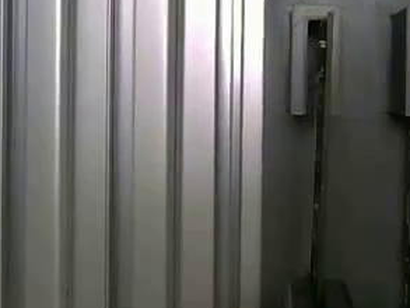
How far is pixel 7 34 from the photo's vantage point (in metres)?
0.212

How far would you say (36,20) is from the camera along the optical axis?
0.209 m

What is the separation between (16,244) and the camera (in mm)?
221

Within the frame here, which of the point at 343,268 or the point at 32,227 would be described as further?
the point at 32,227

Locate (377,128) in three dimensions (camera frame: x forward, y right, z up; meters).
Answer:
(0.191, 0.061, 0.009)

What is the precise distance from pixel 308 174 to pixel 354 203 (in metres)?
0.019

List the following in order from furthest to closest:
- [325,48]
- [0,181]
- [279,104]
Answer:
[0,181] → [279,104] → [325,48]

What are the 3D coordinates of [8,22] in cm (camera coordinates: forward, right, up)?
(21.1, -7.3, 4.9)

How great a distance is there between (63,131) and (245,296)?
0.299 feet

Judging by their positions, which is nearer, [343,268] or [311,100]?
[311,100]

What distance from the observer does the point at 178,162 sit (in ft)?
0.690

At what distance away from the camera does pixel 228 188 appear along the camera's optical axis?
0.211 meters

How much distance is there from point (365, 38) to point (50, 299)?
0.151 m

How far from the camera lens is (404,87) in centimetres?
16.8

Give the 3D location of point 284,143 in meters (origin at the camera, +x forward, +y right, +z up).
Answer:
(0.196, 0.029, 0.004)

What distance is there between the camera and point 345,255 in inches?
7.75

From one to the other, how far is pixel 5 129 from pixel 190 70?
0.073 m

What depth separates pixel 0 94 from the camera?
21.4 cm

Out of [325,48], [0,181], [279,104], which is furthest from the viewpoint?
[0,181]

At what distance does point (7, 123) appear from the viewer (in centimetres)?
21.7

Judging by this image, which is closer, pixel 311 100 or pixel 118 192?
pixel 311 100

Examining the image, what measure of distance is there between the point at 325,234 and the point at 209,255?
44mm
